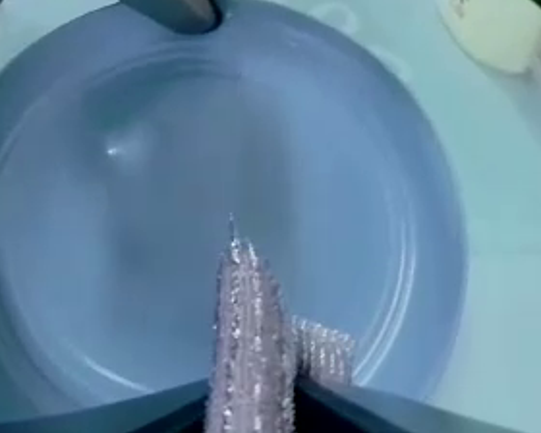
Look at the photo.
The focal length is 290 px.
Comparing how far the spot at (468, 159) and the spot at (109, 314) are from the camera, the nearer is the spot at (109, 314).
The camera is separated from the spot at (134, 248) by 13 centimeters.
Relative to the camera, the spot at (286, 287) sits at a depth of 13 centimeters.
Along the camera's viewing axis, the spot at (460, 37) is 22 centimeters out.
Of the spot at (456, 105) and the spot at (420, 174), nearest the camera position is the spot at (420, 174).
